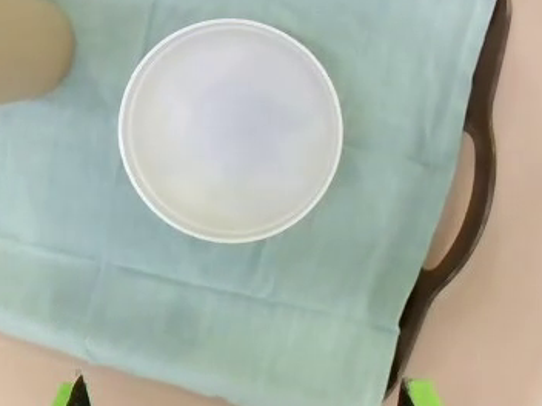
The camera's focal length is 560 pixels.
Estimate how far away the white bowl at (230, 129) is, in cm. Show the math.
Real size ≈ 11.8 cm
Edges: (230, 19), (230, 243)
Size in pixels = 243 - 19 = 224 px
Depth = focal length × real size / size in pixels = 560 × 11.8 / 224 = 29.5 cm
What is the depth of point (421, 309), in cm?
32.5
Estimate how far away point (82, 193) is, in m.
0.352
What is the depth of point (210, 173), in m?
0.324
